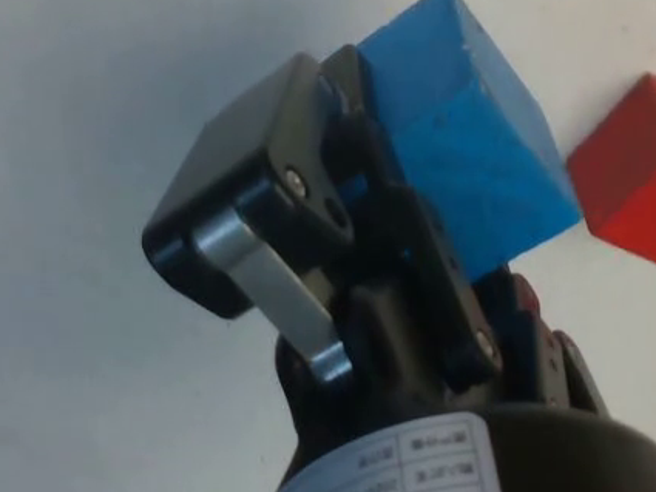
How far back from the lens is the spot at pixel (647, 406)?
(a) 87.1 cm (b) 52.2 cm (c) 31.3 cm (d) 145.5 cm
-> b
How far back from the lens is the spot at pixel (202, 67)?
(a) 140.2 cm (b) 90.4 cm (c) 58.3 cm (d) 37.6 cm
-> d
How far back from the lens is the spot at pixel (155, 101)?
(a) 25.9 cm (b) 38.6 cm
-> b
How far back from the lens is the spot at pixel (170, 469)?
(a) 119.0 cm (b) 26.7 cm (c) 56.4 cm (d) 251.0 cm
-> c
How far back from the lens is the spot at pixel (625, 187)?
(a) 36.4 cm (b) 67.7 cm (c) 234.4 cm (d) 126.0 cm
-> a
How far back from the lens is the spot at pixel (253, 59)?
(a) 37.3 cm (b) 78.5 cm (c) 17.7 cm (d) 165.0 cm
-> a
